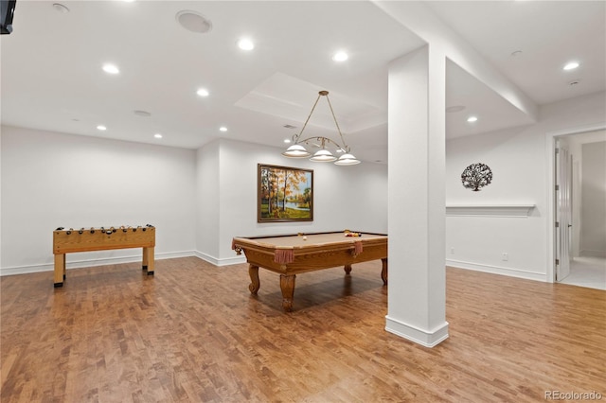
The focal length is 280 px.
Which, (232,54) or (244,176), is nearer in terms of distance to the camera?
(232,54)

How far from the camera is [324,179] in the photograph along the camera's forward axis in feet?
25.6

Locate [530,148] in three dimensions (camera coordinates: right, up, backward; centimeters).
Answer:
(398, 92, -493)

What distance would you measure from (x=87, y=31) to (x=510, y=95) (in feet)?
16.1

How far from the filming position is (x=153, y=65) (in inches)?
119

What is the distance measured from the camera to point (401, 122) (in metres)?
2.69

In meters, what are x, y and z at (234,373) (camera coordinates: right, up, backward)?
(-0.51, -1.28, -2.11)

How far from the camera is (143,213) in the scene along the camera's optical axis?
21.3 ft

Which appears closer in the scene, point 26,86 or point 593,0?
point 593,0

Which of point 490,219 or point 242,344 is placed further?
point 490,219

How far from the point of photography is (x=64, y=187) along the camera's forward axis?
569 cm

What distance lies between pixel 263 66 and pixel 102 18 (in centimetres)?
142

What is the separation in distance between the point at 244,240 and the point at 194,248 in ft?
13.0

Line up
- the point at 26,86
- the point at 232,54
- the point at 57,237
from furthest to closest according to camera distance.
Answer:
the point at 57,237 → the point at 26,86 → the point at 232,54

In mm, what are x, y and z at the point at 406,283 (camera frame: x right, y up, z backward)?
(961, -759, -2617)

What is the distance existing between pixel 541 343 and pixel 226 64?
159 inches

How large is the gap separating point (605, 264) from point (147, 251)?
30.8ft

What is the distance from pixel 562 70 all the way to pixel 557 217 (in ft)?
7.85

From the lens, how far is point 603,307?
3.42 metres

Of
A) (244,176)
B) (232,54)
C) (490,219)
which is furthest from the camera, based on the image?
(244,176)

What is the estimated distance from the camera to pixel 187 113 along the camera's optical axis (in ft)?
15.0

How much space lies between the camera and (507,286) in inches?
173

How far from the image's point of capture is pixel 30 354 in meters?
2.36
